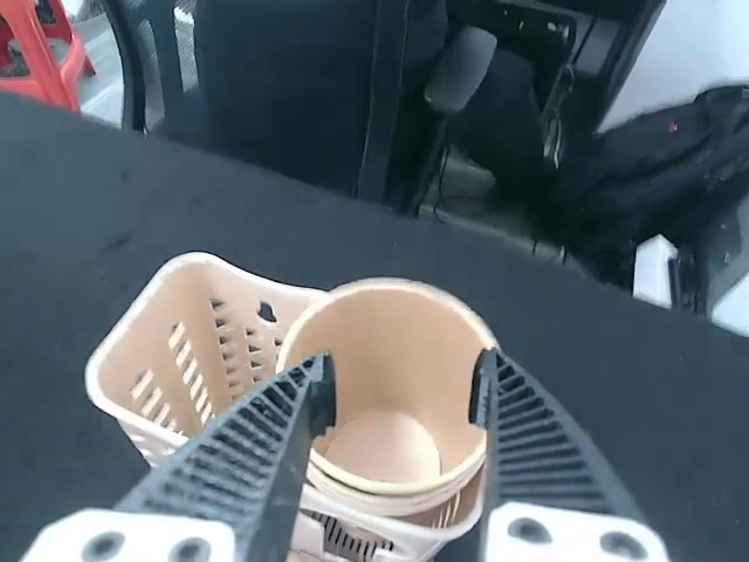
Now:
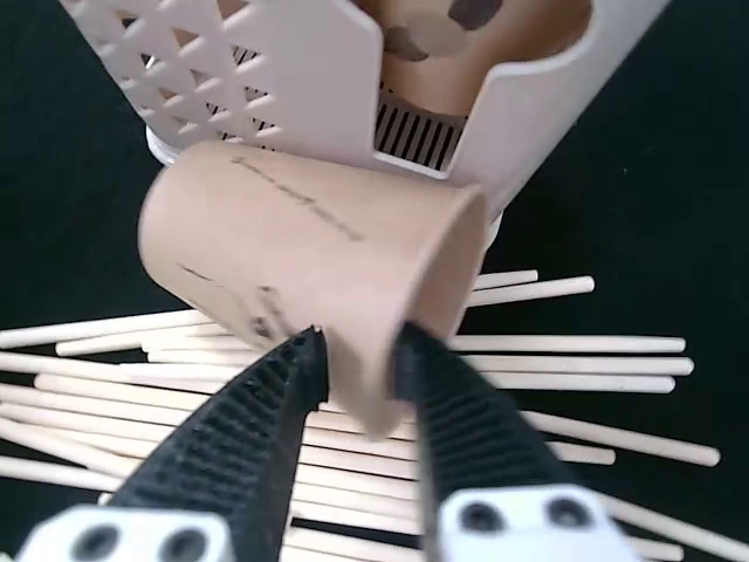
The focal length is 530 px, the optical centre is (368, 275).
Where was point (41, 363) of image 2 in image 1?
out of view
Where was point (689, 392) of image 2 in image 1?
out of view
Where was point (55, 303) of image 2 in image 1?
out of view
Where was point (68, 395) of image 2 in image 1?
out of view
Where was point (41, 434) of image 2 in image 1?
out of view
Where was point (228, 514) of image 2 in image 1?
on the gripper
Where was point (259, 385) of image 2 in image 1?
on the gripper
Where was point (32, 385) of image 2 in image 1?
out of view
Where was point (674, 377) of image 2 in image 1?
out of view
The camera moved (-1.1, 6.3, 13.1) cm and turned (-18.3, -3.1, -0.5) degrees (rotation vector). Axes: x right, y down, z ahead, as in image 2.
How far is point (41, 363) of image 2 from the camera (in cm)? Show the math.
Match in image 1: out of view, so can't triangulate
Depth by eye ≈ 18.6 cm
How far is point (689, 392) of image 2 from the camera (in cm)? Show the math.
Match in image 1: out of view, so can't triangulate
Depth by eye ≈ 19.0 cm
